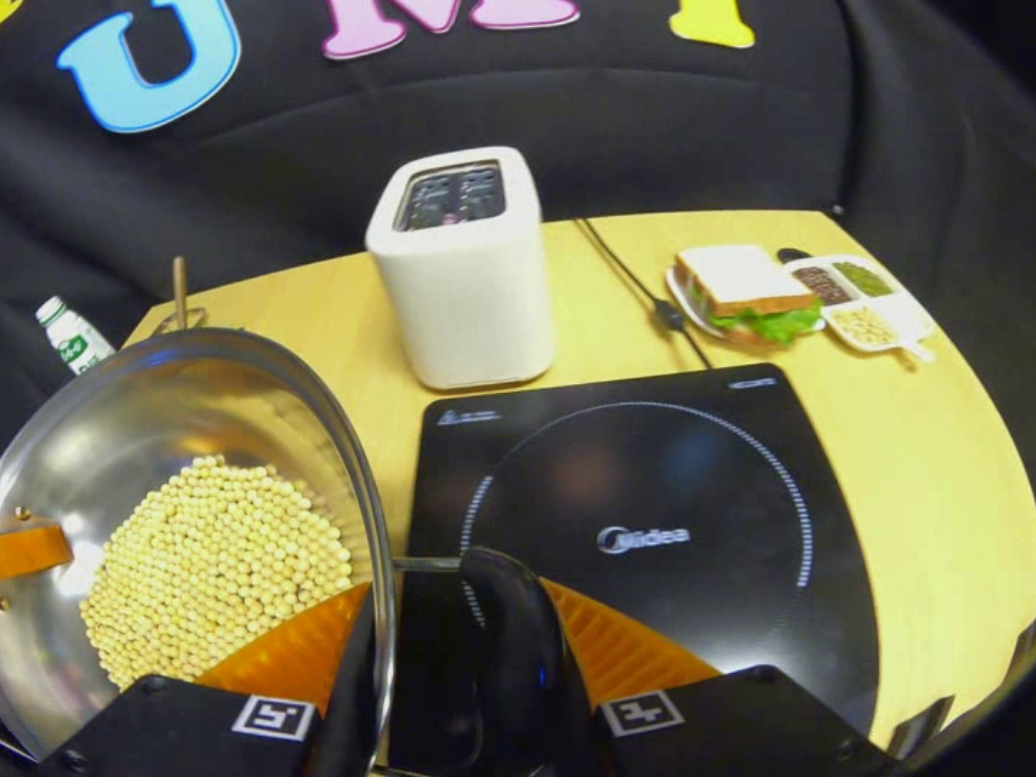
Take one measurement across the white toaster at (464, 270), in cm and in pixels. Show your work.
Real size ≈ 12.1 cm
Opposite edges: (383, 284), (547, 257)
Size in pixels = √((547 − 383)² + (284 − 257)²) = 166 px
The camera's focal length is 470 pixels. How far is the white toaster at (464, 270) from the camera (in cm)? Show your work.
Distance from the camera = focal length × real size ÷ size in pixels = 470 × 12.1 ÷ 166 = 34.3 cm
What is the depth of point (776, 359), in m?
0.353
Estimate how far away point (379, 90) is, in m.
0.567
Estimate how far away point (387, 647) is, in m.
0.093
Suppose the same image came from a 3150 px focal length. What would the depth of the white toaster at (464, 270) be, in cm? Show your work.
Distance from the camera = focal length × real size ÷ size in pixels = 3150 × 12.1 ÷ 166 = 229.6 cm
